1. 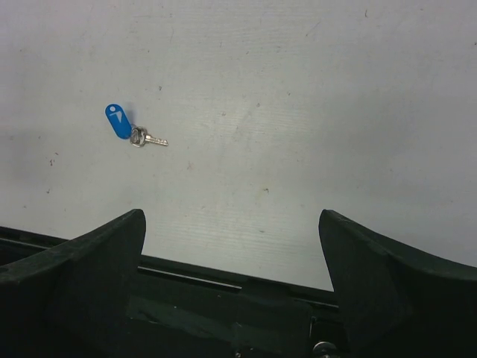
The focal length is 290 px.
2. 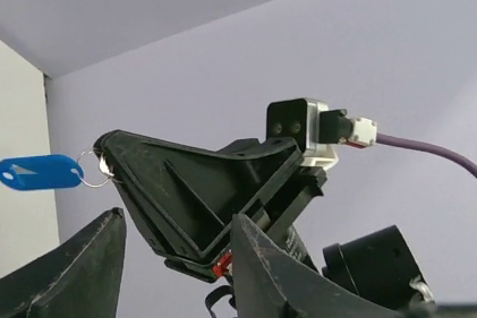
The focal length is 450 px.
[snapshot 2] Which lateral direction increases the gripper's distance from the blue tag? right
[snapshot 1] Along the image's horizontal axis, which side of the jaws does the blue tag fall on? left
